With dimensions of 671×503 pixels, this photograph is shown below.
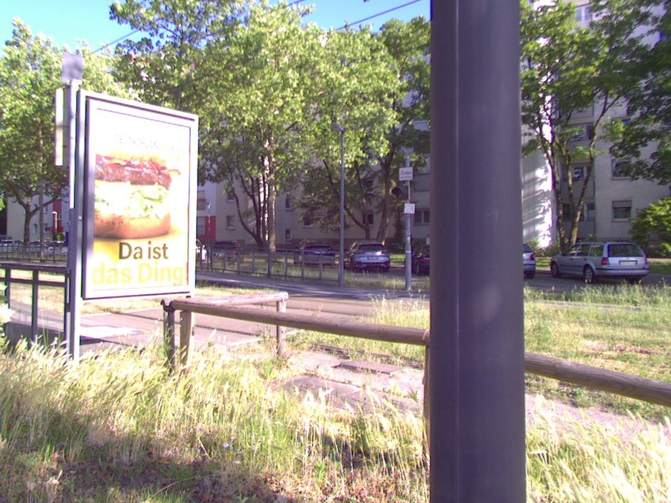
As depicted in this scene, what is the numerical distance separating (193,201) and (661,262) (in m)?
30.4

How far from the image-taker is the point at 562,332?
8.44 meters

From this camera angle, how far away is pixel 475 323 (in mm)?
8923

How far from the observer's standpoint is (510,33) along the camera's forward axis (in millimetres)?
1985

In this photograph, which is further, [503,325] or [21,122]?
[21,122]

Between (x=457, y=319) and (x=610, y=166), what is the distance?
1400 inches

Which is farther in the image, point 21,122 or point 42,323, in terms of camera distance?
point 21,122

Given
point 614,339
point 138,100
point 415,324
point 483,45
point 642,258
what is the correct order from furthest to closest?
1. point 642,258
2. point 415,324
3. point 614,339
4. point 138,100
5. point 483,45

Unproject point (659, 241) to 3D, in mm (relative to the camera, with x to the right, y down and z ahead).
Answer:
(20716, -678, 39221)

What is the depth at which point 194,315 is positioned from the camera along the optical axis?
10.2 m

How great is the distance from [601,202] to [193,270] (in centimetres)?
3995

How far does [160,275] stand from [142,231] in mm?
505

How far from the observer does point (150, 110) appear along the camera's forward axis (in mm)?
5686

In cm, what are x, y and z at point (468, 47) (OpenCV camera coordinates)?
(45, -69, 200)

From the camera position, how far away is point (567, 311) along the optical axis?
11.0 metres

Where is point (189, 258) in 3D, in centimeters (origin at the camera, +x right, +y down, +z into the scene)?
(-159, 8, 602)

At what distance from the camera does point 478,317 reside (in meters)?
10.3

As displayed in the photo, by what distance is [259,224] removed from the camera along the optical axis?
146ft

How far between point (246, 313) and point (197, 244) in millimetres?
4536

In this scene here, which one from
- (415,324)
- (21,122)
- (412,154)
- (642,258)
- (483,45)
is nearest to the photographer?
(483,45)

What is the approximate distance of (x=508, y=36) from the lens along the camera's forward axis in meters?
1.96

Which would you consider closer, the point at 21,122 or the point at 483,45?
the point at 483,45

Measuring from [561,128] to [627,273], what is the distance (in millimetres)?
16282
